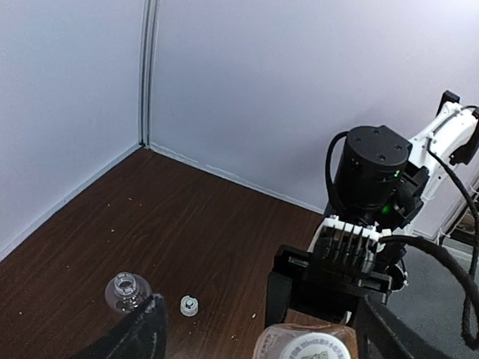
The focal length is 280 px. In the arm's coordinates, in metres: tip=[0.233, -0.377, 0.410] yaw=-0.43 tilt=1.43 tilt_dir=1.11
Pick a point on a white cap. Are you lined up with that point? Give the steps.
White cap: pixel (312, 344)
Where the gripper would land, going straight down: below the image
Gap right in the image ≈ 0.024 m
Gap up in the image ≈ -0.006 m (measured parallel to the ground, though from here the point appears above the landing spot)
Image right, in the arm's axes = (cos(yaw), sin(yaw)) = (cos(-0.43), sin(-0.43)) = (0.909, -0.417)
Image up, in the arm's axes = (-sin(yaw), cos(yaw)) = (0.417, 0.909)
Move = gap right × image right + gap up × image up = 0.024 × (0.909, -0.417) + (-0.006) × (0.417, 0.909) = (0.019, -0.015) m
Target = tip + move = (0.233, -0.377) + (0.019, -0.015) = (0.252, -0.392) m
Length of the move = √(0.019² + (-0.015)²) = 0.024 m
Lined up (within 0.02 m)? 0.024 ≥ 0.02, so no
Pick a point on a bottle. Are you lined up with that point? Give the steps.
Bottle: pixel (128, 290)
Where the gripper would land, going straight down: below the image
Gap right in the image ≈ -0.130 m
Gap up in the image ≈ 0.125 m
Image right, in the arm's axes = (cos(yaw), sin(yaw)) = (cos(-0.43), sin(-0.43)) = (0.909, -0.417)
Image up, in the arm's axes = (-sin(yaw), cos(yaw)) = (0.417, 0.909)
Move = gap right × image right + gap up × image up = -0.130 × (0.909, -0.417) + 0.125 × (0.417, 0.909) = (-0.066, 0.168) m
Target = tip + move = (0.233, -0.377) + (-0.066, 0.168) = (0.167, -0.209) m
Length of the move = √((-0.066)² + 0.168²) = 0.180 m
Lined up (within 0.02 m)? 0.180 ≥ 0.02, so no
